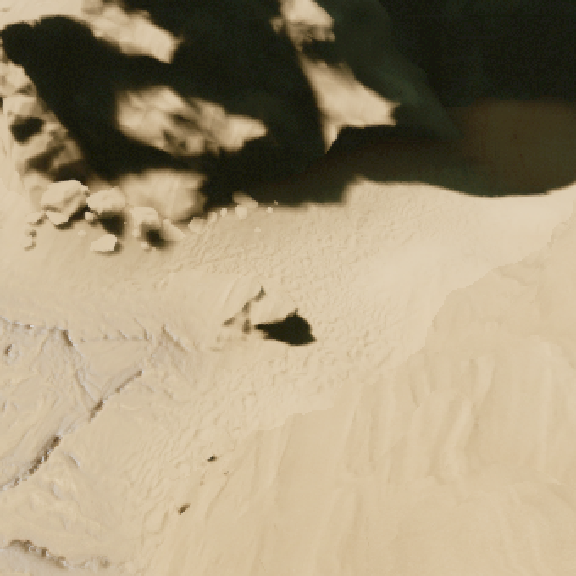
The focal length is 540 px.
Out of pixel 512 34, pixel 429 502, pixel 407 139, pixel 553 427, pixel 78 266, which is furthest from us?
pixel 512 34

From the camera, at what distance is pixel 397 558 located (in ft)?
26.7

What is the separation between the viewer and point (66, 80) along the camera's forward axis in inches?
805

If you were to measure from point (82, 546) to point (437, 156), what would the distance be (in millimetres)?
25019

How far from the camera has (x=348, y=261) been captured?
23457 mm

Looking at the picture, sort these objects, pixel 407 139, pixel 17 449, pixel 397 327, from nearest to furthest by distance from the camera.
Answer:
pixel 17 449
pixel 397 327
pixel 407 139

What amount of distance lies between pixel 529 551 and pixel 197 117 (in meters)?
19.5

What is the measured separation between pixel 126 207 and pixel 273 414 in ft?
33.4

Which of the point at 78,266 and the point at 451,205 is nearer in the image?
the point at 78,266

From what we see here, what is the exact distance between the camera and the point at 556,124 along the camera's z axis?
102 ft

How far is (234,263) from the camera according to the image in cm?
2163

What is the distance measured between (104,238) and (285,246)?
296 inches

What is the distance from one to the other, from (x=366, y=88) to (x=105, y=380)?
18.7 m

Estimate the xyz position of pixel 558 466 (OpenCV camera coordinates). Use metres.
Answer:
(4.99, 3.31, 10.54)

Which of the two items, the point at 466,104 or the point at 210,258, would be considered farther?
the point at 466,104

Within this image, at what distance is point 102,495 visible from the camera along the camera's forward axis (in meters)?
14.3

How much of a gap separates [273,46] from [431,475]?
792 inches

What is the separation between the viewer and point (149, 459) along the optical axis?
15290 mm

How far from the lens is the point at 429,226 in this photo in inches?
1020

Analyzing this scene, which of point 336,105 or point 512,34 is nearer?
point 336,105

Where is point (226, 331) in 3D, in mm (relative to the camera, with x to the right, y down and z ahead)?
(-2159, 1446, 18412)

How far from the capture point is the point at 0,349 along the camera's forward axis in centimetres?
1677

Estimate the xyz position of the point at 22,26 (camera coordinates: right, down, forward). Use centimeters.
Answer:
(-961, -947, 1875)
